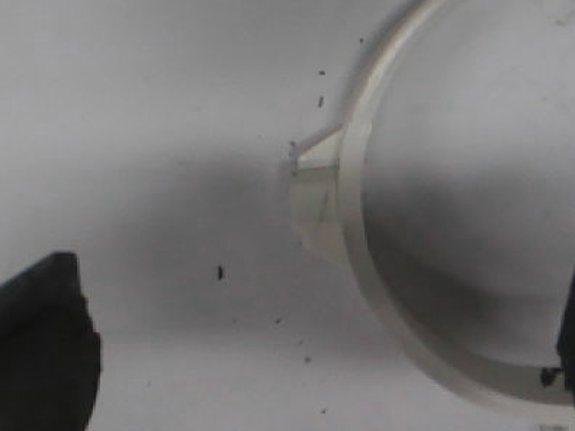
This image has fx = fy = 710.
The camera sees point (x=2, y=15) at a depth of 7.3 inches.
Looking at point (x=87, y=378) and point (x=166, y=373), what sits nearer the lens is point (x=87, y=378).
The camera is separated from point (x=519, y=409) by 7.3 inches.
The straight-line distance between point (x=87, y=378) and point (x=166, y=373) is 3.9 inches.
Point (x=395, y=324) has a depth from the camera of 7.1 inches.
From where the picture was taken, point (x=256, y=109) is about 7.4 inches away.
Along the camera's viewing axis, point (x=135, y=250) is 7.8 inches out.
